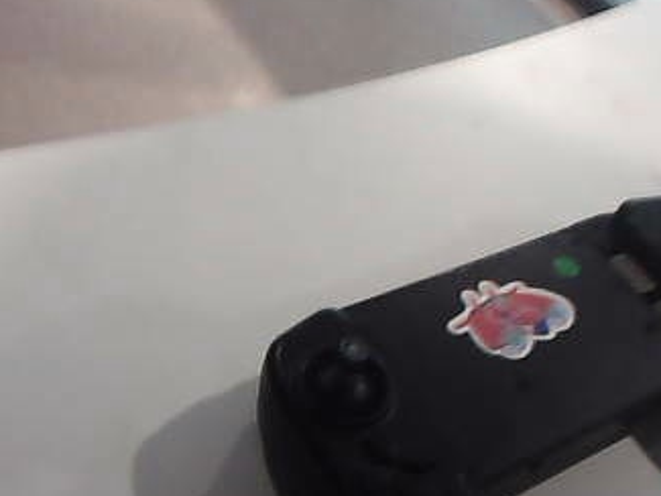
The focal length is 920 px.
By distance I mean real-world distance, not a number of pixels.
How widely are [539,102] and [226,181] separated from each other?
0.576 ft

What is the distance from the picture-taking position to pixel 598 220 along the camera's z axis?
1.234ft

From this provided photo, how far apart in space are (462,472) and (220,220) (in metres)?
0.153

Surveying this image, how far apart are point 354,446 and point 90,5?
1.463m

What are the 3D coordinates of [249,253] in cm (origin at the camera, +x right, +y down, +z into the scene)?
(-3.2, 0.2, 36.6)

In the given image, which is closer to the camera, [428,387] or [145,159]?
[428,387]

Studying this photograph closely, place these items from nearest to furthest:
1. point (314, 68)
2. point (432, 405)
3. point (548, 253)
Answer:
1. point (432, 405)
2. point (548, 253)
3. point (314, 68)

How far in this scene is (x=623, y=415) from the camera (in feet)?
1.031

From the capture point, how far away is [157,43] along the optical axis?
1.559 meters

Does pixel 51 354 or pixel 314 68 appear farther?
pixel 314 68

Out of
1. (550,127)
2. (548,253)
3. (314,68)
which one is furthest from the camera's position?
(314,68)

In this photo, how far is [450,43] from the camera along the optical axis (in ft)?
5.653

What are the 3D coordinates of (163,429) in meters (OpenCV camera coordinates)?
(-0.055, 0.061, 0.308)

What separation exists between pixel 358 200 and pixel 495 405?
12.7 centimetres

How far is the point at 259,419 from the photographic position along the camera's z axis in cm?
30.2

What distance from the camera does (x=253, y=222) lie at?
377 mm

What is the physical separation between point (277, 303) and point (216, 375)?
0.133ft

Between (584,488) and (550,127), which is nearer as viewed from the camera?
(584,488)

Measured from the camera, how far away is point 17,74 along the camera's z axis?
1448 mm

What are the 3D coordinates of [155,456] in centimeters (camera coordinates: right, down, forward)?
(-5.7, 6.8, 30.1)

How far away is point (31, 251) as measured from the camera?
34.7cm

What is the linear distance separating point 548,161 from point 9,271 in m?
0.246

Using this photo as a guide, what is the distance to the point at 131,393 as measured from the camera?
31.5cm
